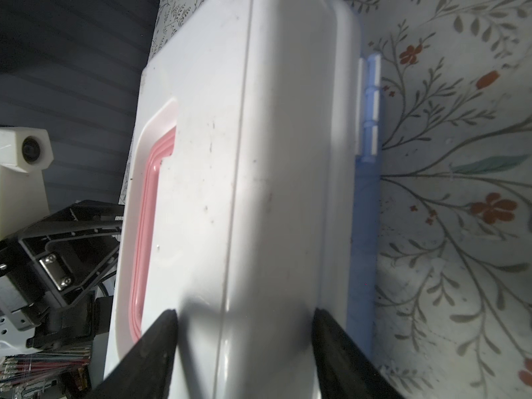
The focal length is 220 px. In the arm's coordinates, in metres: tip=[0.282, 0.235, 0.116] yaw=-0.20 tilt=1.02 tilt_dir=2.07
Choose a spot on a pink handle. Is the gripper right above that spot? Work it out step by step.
Pink handle: at (163, 147)
Spot straight below the gripper: (244, 322)
Gap right in the image ≈ -0.052 m
Gap up in the image ≈ 0.085 m
Image right, in the arm's axes = (cos(yaw), sin(yaw)) = (cos(-0.20), sin(-0.20)) = (0.980, -0.199)
Image up, in the arm's axes = (-sin(yaw), cos(yaw)) = (0.199, 0.980)
Move = gap right · image right + gap up · image up = -0.052 · (0.980, -0.199) + 0.085 · (0.199, 0.980) = (-0.034, 0.094) m
Goal = tip + move = (0.282, 0.235) + (-0.034, 0.094) = (0.248, 0.329) m
Distance to move = √((-0.034)² + 0.094²) = 0.100 m
Lined up (within 0.02 m)? 0.100 ≥ 0.02, so no
